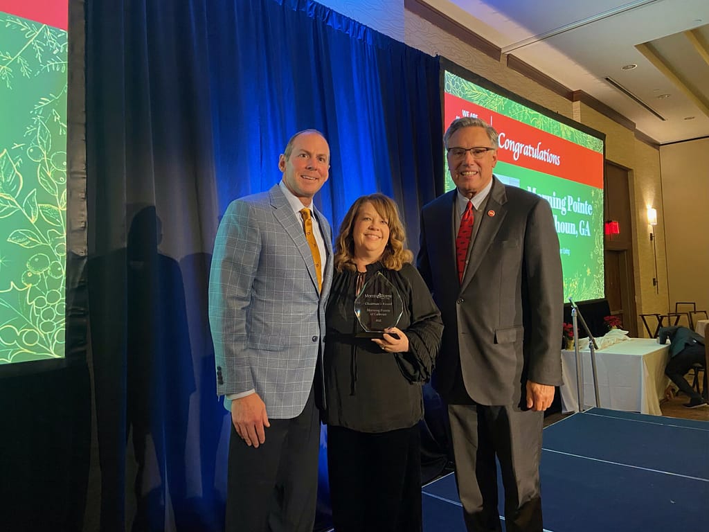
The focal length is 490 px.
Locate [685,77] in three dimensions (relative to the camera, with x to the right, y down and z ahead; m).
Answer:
(4.03, -2.30, 6.00)

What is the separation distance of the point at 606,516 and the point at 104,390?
2.03 m

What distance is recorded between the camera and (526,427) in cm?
157

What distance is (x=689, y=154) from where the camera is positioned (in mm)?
8195

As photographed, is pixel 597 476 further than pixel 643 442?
No

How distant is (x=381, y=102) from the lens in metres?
3.05

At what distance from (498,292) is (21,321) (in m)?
1.55

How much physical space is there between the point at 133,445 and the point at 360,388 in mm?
988

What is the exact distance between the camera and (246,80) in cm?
230

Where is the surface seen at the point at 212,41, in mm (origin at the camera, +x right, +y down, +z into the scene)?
(-631, -1001, 2193)

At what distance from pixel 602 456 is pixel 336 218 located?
1982 millimetres

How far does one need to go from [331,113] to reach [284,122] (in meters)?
0.38

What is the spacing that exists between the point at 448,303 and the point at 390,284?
29 cm

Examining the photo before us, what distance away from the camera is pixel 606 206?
662 cm

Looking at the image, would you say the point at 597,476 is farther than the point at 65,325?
Yes

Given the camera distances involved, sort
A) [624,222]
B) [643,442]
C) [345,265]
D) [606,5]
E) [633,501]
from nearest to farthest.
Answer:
[345,265] < [633,501] < [643,442] < [606,5] < [624,222]

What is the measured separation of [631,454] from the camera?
9.01 ft

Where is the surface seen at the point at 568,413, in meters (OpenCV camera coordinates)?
(1.95, 1.34, 4.47)

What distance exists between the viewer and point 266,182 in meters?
2.36

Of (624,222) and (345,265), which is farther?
(624,222)

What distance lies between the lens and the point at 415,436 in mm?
1509

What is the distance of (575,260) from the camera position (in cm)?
505

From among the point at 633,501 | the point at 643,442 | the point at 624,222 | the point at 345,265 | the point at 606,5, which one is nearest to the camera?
the point at 345,265
